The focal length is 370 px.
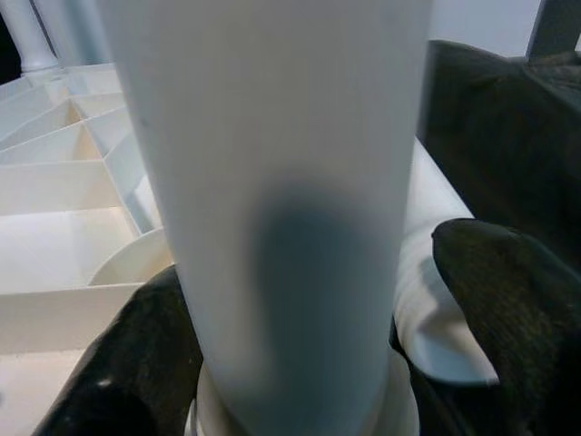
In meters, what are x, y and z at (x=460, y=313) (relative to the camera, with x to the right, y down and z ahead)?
(0.046, 0.027, 0.099)

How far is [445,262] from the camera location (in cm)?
8.3

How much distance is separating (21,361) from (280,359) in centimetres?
11.1

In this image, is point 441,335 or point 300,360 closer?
point 300,360

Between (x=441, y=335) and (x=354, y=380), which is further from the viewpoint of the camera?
(x=441, y=335)

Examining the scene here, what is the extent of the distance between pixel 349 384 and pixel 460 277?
3.2 cm

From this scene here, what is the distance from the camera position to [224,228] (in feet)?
0.175

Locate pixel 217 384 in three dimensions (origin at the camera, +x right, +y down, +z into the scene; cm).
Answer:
(-1.4, 3.3, 7.1)

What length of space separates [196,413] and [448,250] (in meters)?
0.065

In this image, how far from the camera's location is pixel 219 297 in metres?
0.059

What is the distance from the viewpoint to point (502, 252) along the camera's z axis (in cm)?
7.2

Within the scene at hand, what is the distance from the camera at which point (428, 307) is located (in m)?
0.100

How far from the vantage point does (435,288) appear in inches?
3.93

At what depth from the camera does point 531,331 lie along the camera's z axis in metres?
0.061

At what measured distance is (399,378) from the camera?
7.9cm

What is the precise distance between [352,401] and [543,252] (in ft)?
0.155

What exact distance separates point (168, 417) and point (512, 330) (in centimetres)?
6.1

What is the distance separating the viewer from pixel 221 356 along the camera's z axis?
6.6 cm

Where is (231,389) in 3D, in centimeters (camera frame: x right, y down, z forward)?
(-1.1, 3.3, 6.8)

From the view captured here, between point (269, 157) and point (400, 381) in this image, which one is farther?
point (400, 381)
